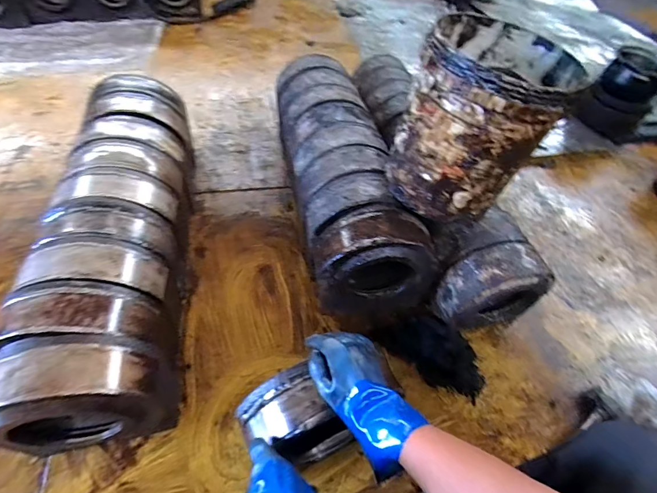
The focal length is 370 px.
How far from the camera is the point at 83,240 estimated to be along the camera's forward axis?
29.80 inches

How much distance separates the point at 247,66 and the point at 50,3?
1.166 meters

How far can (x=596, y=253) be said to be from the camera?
121.2 cm

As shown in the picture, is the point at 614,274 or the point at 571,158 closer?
the point at 614,274

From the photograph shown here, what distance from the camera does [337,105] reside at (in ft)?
3.479

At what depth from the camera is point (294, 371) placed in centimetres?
60.0

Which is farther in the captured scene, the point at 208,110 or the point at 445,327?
the point at 208,110

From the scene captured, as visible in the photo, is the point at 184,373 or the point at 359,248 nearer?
the point at 359,248

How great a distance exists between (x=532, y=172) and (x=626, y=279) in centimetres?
51.2

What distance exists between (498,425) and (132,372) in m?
0.784

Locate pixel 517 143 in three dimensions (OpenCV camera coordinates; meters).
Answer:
(0.349, -0.191, 0.672)

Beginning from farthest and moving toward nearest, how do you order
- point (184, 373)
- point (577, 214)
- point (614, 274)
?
point (577, 214) → point (614, 274) → point (184, 373)

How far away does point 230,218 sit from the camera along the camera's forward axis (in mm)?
1171

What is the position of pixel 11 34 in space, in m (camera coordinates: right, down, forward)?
(-1.640, -1.100, 1.922)

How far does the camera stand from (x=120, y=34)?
1.927 meters

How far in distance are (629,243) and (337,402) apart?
128.0cm

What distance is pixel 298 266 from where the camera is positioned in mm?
1090

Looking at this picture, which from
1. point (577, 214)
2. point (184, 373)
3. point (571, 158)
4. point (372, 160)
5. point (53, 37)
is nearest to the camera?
point (184, 373)

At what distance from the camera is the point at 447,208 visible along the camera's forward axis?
80.8 cm

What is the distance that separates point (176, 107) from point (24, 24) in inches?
61.68

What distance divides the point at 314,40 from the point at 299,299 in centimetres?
166.9

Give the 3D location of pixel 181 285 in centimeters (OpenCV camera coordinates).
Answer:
(-39.0, 10.3, 99.7)

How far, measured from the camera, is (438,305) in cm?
94.8
